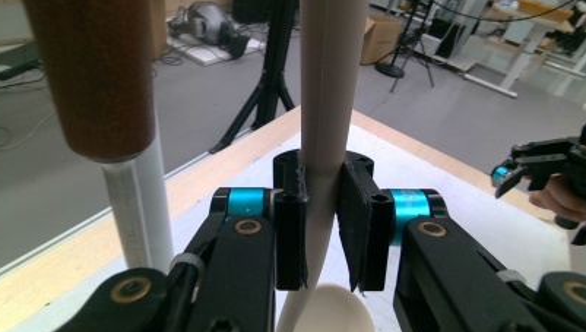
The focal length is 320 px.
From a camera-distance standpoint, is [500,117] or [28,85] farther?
[500,117]

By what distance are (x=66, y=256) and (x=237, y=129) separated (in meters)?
1.223

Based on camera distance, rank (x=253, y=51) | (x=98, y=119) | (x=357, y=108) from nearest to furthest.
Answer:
(x=98, y=119), (x=357, y=108), (x=253, y=51)

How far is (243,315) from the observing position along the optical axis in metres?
0.047

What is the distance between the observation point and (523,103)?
2.985 meters

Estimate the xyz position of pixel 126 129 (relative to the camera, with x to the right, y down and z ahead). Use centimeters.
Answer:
(-3.2, -0.7, 6.0)

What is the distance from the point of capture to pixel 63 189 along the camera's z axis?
1.189m

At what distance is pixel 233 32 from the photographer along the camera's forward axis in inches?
93.04

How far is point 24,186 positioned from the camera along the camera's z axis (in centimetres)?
115.9

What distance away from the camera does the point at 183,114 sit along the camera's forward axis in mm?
1728

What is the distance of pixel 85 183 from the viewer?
123.2 cm

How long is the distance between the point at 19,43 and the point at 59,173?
119.7 cm

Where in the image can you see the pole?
(136, 206)

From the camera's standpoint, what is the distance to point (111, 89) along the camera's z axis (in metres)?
0.055

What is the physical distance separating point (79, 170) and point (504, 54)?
15.817 ft

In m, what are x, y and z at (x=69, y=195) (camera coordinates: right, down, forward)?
(-0.839, 0.110, 1.172)

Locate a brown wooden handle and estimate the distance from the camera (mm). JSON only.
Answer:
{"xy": [97, 68], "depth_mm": 51}

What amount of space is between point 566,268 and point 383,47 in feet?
8.942

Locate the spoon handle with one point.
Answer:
(330, 82)

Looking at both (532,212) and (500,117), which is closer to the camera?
(532,212)
